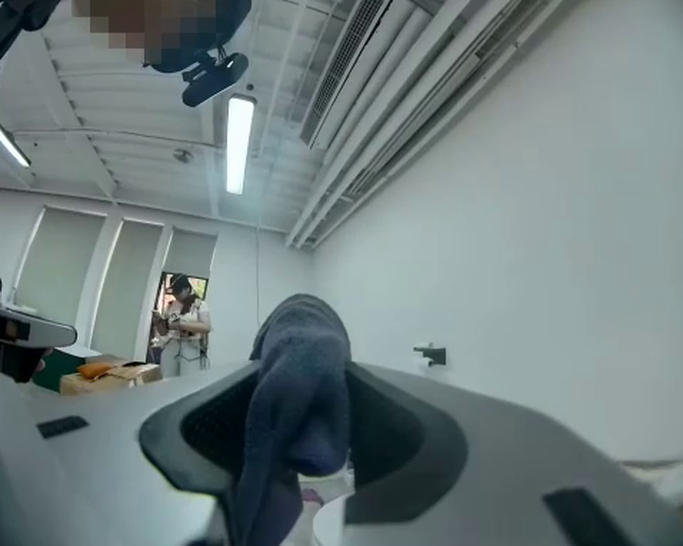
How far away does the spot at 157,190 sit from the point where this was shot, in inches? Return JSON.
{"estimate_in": 88.6}

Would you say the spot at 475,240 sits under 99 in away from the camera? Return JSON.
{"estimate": true}

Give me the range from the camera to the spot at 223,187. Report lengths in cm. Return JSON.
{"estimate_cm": 237.3}

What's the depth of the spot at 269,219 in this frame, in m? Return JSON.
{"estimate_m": 3.034}

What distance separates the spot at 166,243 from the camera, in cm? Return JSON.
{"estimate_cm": 249.3}

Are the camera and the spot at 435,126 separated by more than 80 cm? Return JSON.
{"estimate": true}

